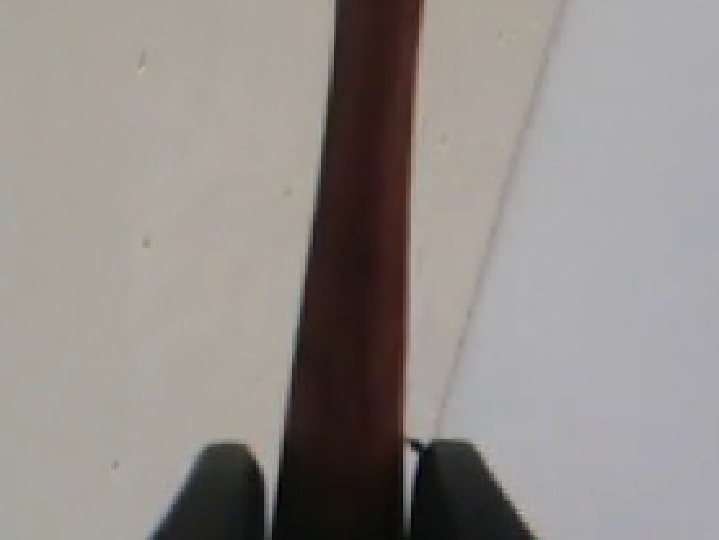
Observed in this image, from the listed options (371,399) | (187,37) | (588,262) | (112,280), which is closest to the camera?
(371,399)

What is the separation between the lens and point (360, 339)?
0.341 feet

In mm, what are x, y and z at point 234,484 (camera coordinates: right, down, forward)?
(-10, 18, 106)

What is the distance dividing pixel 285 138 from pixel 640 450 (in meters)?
0.144

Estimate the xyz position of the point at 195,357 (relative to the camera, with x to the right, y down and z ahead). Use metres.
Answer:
(-0.038, 0.020, 0.296)

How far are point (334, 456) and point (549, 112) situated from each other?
0.248 metres

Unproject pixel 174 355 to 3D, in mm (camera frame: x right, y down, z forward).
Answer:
(-42, 19, 290)

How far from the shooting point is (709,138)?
11.97 inches

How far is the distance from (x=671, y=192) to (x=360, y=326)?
228 mm

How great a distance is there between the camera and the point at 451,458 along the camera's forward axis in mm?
114

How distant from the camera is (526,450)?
1.274ft

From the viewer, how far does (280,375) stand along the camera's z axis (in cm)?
32.7

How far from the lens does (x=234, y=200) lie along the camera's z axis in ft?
0.899

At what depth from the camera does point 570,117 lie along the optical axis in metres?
0.335

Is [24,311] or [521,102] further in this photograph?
[521,102]

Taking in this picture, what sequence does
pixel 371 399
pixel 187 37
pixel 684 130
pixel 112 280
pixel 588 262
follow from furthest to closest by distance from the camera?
1. pixel 588 262
2. pixel 684 130
3. pixel 112 280
4. pixel 187 37
5. pixel 371 399

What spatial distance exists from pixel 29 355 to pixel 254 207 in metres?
0.058

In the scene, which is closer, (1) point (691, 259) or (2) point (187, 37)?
(2) point (187, 37)

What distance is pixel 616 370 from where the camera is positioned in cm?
35.0

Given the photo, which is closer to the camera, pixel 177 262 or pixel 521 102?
pixel 177 262

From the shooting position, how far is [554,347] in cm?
36.5

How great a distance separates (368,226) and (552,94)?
241 mm

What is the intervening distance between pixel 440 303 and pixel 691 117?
9.3 cm
